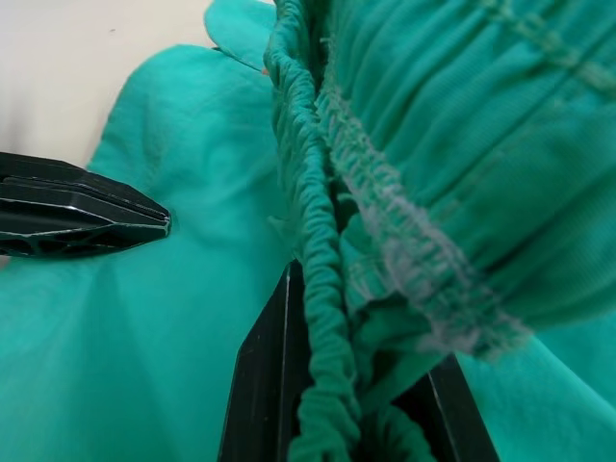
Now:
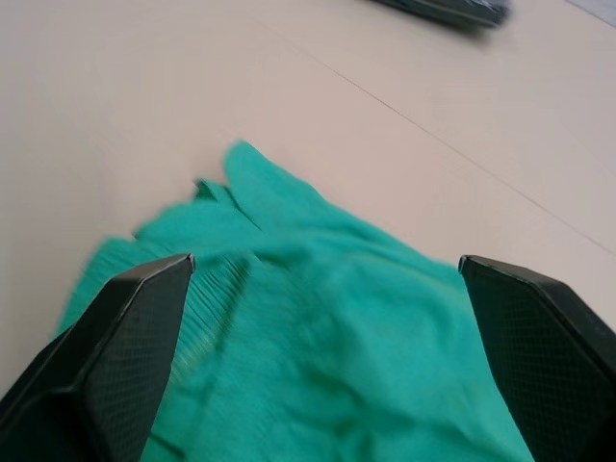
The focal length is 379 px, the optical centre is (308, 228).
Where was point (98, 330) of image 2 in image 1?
on the gripper
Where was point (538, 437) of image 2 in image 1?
on the gripper
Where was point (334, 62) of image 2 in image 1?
out of view
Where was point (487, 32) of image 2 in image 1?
out of view
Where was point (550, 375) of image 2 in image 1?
on the gripper
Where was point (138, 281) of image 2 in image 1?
on the gripper
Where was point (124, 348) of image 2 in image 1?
on the gripper
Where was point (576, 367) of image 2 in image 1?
on the gripper
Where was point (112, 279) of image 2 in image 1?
on the gripper
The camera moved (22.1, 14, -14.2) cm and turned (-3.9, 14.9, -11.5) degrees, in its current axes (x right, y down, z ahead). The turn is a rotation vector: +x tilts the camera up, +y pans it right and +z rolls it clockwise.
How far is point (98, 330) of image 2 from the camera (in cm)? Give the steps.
Same point in image 1: it moves with the camera, so can't triangulate
Depth by eye ≈ 6.2 cm
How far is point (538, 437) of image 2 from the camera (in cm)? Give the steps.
Same point in image 1: it moves with the camera, so can't triangulate
Depth by eye ≈ 6.9 cm
